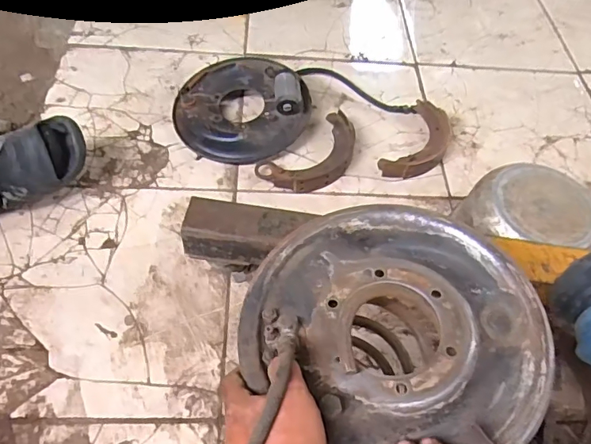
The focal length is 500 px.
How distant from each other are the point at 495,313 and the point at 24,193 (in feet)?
2.348

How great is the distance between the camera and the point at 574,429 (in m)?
0.734

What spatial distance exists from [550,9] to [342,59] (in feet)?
2.042

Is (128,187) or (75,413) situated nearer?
(75,413)

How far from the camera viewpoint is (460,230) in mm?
499

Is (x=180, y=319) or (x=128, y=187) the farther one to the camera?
(x=128, y=187)

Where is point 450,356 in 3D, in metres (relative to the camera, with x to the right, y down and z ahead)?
(0.136, 0.118, 0.435)

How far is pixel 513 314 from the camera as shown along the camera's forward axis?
465 millimetres

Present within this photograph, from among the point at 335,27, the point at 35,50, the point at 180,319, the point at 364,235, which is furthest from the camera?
the point at 335,27

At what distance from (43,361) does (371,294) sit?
1.675ft

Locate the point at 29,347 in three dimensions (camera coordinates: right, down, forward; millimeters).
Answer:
(-383, 181, 714)

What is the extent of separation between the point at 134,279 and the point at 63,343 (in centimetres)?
13.5

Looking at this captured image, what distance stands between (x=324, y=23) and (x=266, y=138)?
0.421 metres

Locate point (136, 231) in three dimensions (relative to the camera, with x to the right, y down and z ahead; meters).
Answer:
(-0.268, 0.017, 0.835)

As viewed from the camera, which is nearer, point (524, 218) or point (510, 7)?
point (524, 218)

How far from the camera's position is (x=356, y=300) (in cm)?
45.9

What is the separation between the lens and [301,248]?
1.659 feet

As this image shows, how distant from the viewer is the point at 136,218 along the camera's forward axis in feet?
2.795

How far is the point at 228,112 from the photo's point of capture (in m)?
1.000

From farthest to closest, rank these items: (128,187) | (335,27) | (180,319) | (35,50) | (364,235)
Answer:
(335,27) → (35,50) → (128,187) → (180,319) → (364,235)

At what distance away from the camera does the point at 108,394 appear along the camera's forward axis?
0.685 metres

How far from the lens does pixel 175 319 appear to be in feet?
2.487

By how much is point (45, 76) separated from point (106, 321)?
1.901 feet
